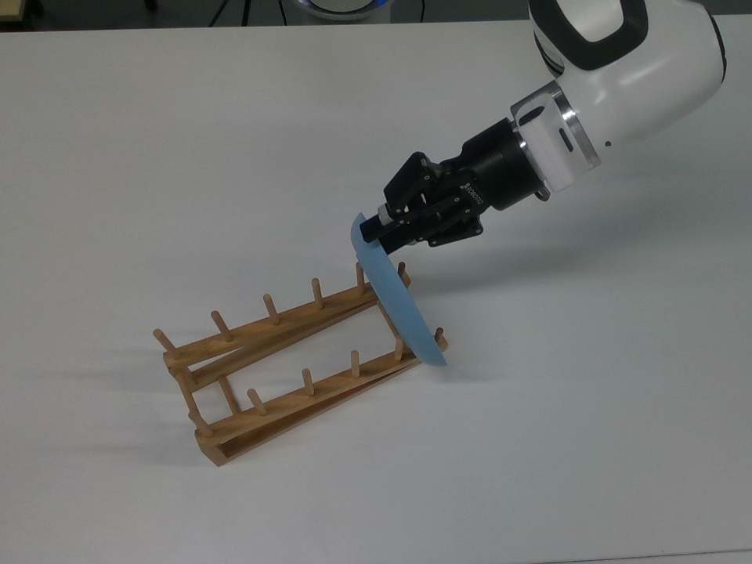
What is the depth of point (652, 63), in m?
0.580
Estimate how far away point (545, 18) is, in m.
0.604
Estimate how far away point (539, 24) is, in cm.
61.5
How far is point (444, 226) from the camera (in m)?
0.689
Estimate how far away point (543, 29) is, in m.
0.614
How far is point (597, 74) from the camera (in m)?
0.597
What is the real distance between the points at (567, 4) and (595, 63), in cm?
5.4
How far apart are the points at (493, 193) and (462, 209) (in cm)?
4.5
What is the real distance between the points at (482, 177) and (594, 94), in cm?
11.8
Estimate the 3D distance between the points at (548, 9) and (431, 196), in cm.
19.0
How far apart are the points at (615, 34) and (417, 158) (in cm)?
19.5
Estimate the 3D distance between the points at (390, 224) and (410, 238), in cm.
3.6
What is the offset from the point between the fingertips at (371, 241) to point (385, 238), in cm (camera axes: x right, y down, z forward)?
1.4, -0.4, 1.1
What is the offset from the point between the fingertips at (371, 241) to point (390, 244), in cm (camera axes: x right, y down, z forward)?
1.9, 0.2, 0.6
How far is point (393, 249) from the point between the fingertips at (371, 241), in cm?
2.4
